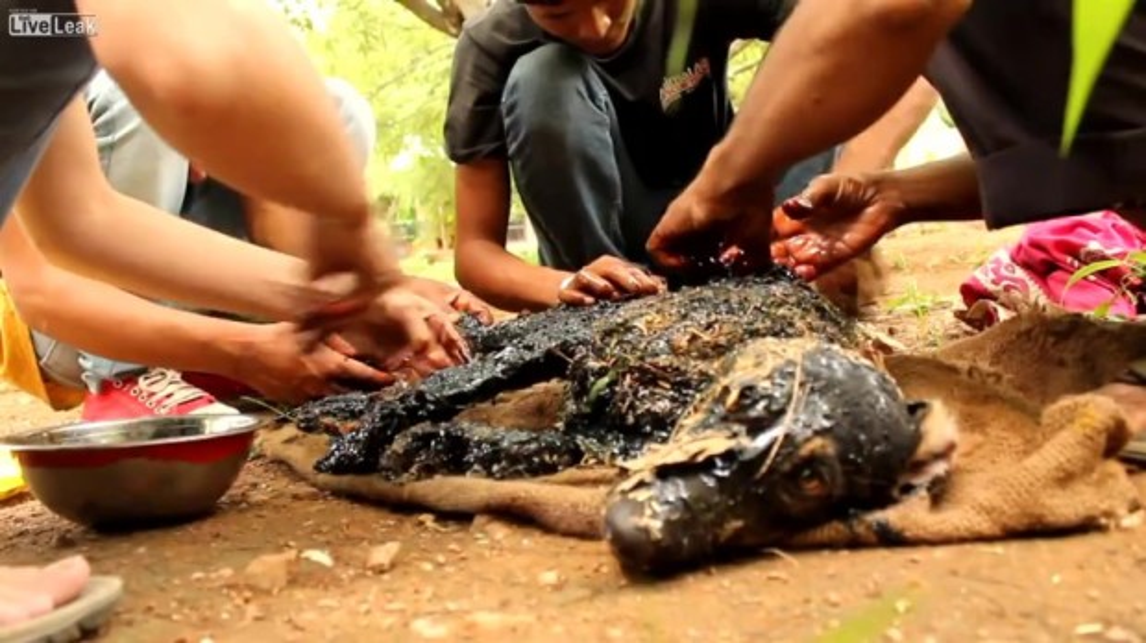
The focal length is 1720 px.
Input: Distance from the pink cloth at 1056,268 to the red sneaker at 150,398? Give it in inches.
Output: 50.6 inches
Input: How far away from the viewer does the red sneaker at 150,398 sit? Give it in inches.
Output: 93.3 inches
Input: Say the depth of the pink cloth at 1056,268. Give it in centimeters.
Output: 245.0 centimeters
